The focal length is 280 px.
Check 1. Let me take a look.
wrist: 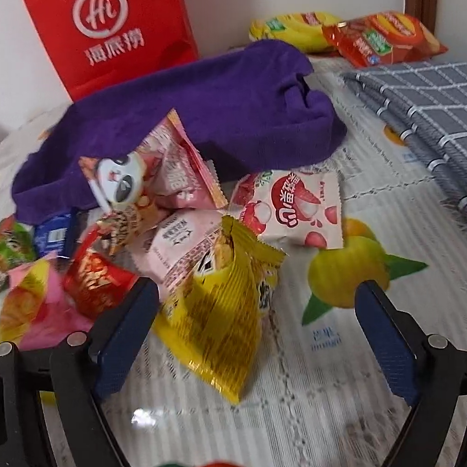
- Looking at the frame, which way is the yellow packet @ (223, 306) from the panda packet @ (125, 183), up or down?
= down
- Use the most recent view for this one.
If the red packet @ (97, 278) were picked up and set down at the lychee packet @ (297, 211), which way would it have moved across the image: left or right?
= right
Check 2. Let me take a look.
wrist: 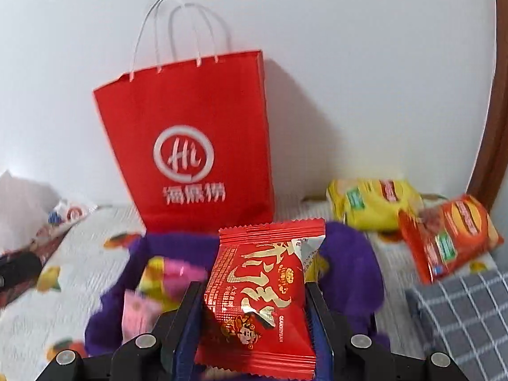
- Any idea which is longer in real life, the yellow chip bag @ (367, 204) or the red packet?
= yellow chip bag
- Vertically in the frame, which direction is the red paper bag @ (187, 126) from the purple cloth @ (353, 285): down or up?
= up
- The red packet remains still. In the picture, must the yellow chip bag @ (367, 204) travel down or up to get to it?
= down
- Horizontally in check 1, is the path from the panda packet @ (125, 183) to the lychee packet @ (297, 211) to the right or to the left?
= right
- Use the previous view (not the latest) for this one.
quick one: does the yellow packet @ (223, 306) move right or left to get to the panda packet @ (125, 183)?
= left
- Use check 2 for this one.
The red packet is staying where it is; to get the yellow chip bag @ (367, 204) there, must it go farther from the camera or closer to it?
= closer
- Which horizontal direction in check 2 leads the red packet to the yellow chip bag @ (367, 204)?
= right
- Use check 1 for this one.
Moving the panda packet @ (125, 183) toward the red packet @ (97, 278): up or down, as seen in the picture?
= down
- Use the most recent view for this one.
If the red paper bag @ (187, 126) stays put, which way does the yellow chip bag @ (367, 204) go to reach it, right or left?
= left
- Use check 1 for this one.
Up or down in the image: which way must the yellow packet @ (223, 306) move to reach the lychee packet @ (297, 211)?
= up
